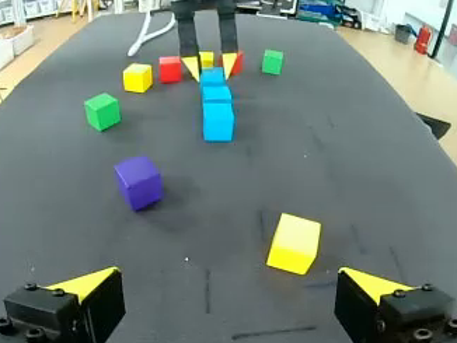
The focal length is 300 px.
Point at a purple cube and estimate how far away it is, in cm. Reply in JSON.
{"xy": [139, 178], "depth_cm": 22.3}
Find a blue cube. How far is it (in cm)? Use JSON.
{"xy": [217, 112], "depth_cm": 30.5}
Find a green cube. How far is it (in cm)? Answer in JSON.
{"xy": [101, 109], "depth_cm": 29.7}
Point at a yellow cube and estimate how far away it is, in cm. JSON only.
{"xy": [295, 242], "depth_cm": 19.4}
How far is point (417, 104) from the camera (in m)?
2.195
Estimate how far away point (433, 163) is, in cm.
33.5
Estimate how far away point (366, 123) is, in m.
0.382
